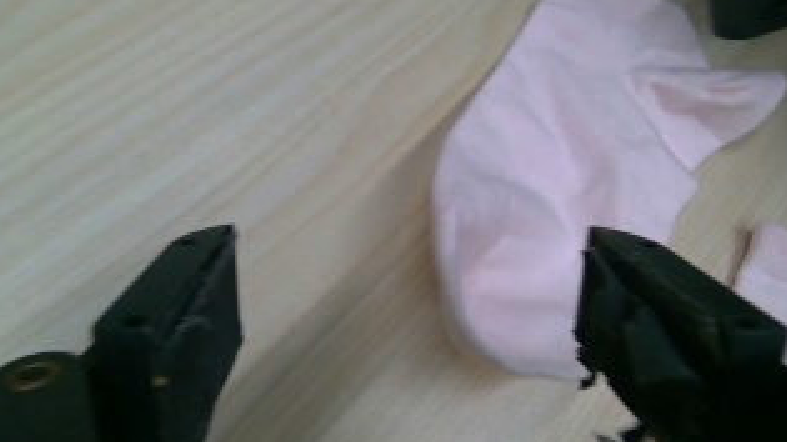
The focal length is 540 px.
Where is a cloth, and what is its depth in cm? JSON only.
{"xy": [600, 111], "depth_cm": 19.3}
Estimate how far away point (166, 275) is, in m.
0.08
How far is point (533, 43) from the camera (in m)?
0.20
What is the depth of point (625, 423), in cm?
16.1
